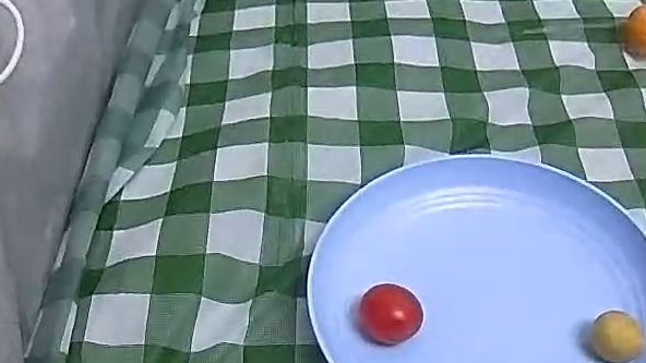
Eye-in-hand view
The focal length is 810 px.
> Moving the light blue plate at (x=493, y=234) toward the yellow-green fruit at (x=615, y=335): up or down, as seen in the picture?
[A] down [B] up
[A]
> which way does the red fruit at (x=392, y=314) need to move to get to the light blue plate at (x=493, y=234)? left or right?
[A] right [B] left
[A]
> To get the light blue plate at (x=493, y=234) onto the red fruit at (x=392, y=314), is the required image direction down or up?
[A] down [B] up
[A]
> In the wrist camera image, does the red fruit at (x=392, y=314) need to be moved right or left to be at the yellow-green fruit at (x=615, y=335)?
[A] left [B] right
[B]
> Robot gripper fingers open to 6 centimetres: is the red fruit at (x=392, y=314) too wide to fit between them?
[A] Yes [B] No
[B]
